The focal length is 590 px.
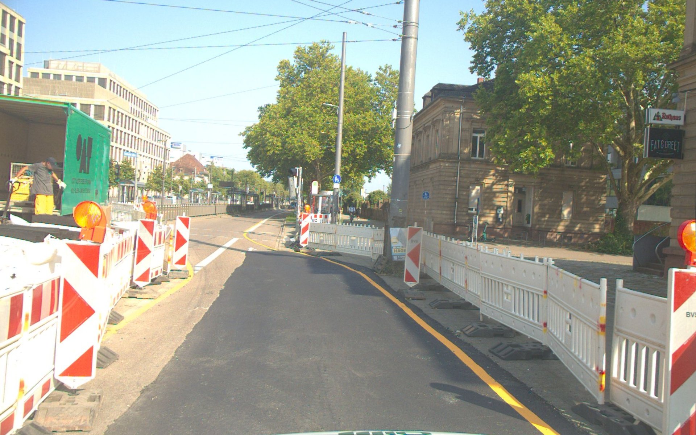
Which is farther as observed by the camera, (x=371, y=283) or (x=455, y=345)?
(x=371, y=283)

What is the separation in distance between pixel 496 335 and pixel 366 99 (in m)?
55.0

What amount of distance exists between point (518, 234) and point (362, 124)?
21.6 metres

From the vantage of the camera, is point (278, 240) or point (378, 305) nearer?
point (378, 305)

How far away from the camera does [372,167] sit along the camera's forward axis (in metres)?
78.0

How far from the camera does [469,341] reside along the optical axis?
757cm

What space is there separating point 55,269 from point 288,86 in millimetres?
59918

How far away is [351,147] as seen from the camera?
67016 mm

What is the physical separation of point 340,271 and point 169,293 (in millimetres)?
4301

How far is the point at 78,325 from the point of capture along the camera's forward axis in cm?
455

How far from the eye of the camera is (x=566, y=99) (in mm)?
32133

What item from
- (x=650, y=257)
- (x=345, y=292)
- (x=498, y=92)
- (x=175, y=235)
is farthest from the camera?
(x=498, y=92)

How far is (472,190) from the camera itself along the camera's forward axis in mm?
44160

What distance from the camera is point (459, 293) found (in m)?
10.8

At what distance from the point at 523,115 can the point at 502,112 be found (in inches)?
149

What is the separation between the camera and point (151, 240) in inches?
397

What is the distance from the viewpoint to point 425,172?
1925 inches

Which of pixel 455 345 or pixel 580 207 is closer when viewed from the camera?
pixel 455 345

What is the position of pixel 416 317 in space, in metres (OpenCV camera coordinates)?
(0.91, 1.43, 8.51)

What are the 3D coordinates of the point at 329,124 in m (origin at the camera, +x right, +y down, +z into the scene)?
(-2.35, -8.25, 56.38)

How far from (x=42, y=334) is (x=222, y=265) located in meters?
10.8

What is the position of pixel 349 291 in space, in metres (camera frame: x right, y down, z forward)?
(-0.08, 1.36, 10.67)

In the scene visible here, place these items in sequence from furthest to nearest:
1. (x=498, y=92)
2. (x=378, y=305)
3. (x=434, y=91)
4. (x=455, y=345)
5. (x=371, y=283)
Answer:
1. (x=434, y=91)
2. (x=498, y=92)
3. (x=371, y=283)
4. (x=378, y=305)
5. (x=455, y=345)
